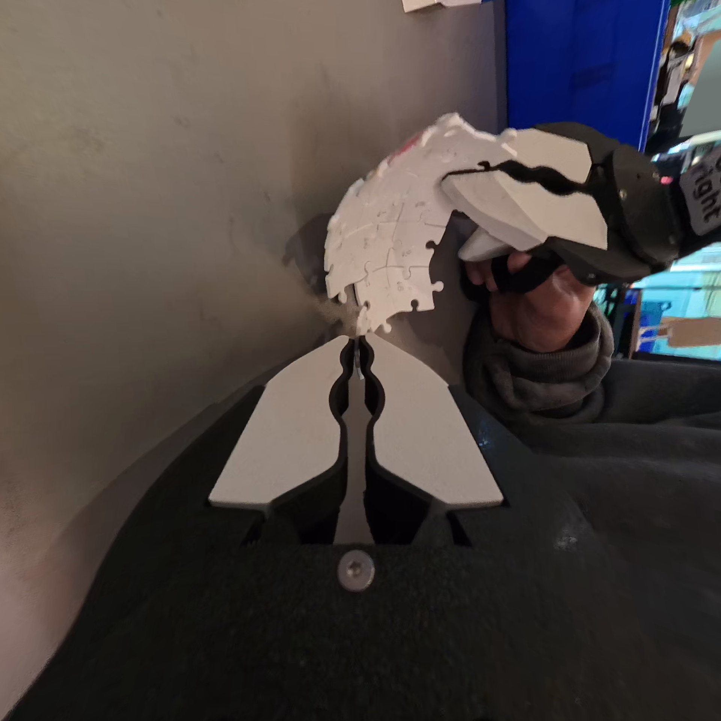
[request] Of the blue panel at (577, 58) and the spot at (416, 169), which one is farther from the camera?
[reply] My answer is the blue panel at (577, 58).
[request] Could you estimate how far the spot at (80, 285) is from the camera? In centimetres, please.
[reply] About 8.2 centimetres from the camera.
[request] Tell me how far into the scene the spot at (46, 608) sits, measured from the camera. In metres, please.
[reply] It's about 0.085 metres away.
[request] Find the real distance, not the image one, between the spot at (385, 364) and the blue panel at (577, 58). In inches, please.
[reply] About 12.7 inches.
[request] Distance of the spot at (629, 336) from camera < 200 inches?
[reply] Yes.
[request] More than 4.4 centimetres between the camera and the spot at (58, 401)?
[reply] Yes.
